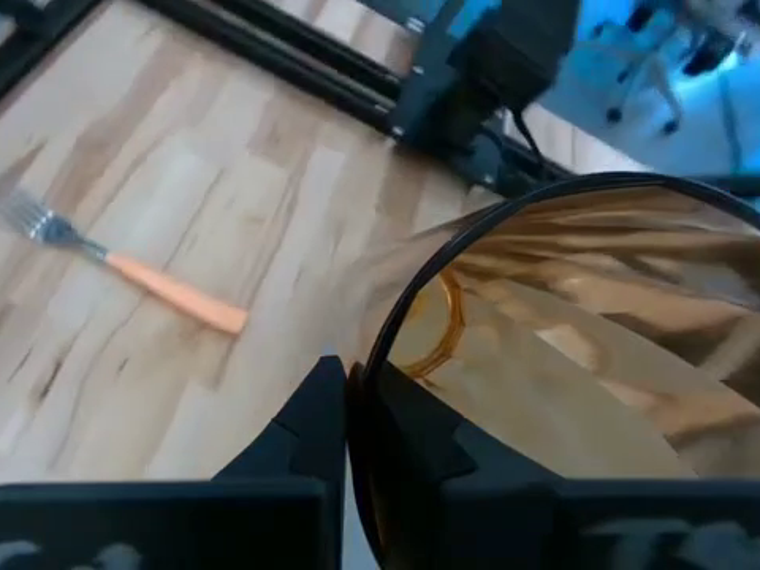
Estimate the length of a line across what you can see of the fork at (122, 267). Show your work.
Physical size ≈ 19.7 cm
Endpoints: (3, 201), (240, 332)
Apparent size = √((240 - 3)² + (332 - 201)²) = 271 px
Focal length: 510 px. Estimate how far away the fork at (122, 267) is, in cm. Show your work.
Distance = focal length × physical size / apparent size = 510 × 19.7 / 271 = 37.1 cm
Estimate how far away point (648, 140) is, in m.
2.182
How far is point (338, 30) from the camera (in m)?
0.589
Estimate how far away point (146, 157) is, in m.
0.428
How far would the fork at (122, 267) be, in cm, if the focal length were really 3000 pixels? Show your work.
Distance = focal length × physical size / apparent size = 3000 × 19.7 / 271 = 218.1 cm
